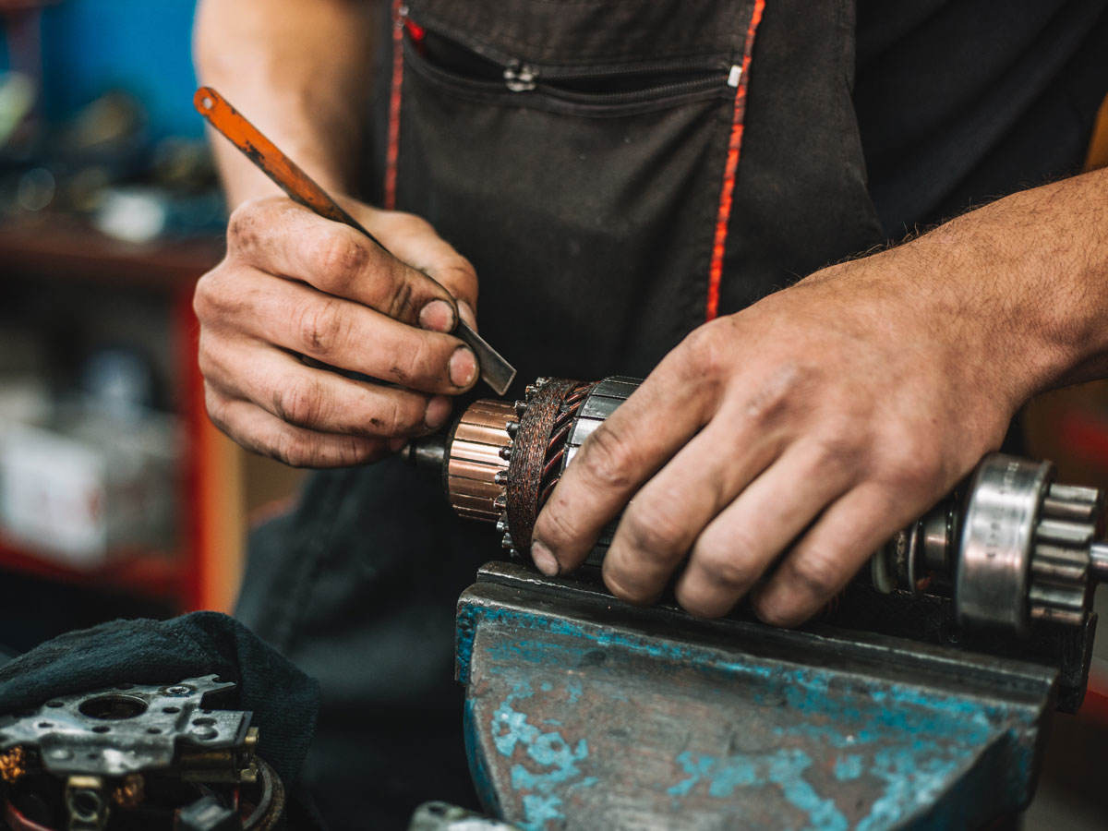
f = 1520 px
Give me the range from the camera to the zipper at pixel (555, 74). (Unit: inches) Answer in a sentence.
In this image, the depth of the zipper at pixel (555, 74) is roughly 23.0 inches.
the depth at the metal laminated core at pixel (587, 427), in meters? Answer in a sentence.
From the viewpoint of this photo, the metal laminated core at pixel (587, 427) is 0.482 meters away.
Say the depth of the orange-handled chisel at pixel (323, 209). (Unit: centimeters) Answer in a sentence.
Along the camera's viewing axis, the orange-handled chisel at pixel (323, 209) is 53.9 centimeters out.
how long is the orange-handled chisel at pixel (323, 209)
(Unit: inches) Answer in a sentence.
The actual length of the orange-handled chisel at pixel (323, 209) is close to 5.8 inches.
